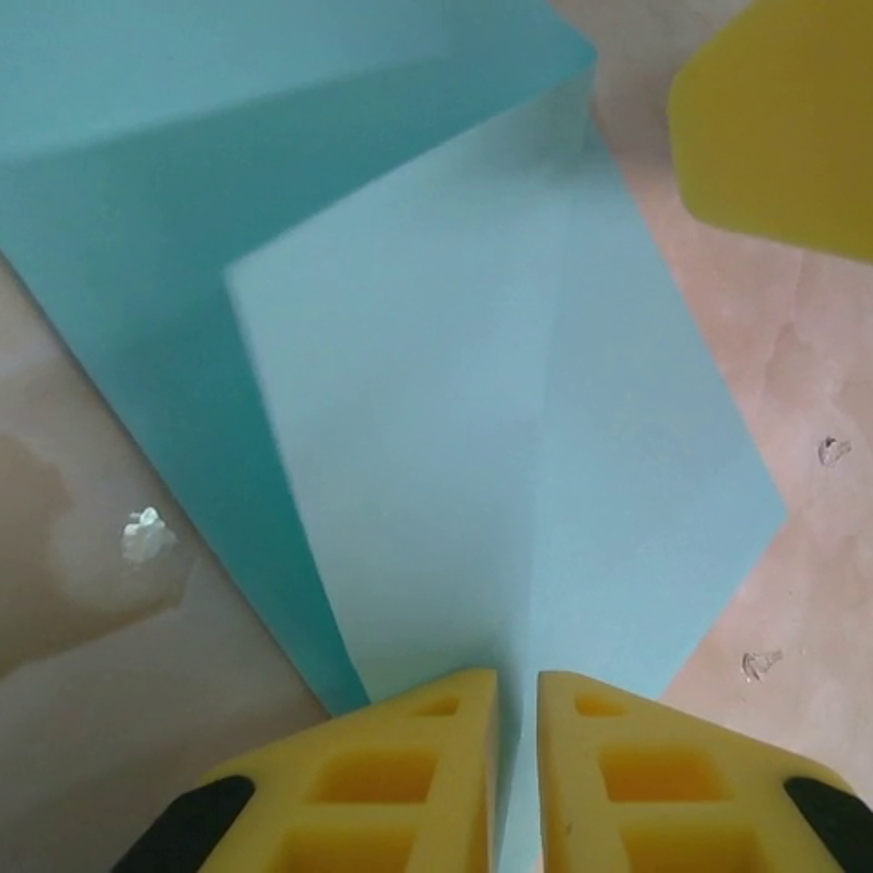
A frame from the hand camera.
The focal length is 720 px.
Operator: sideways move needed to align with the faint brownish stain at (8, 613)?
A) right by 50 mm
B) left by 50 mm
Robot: B
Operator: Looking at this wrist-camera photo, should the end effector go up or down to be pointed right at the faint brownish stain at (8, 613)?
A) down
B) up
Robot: B
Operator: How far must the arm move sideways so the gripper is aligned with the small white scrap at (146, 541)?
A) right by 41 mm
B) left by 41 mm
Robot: B
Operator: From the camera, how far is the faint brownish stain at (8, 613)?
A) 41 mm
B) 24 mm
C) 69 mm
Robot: C
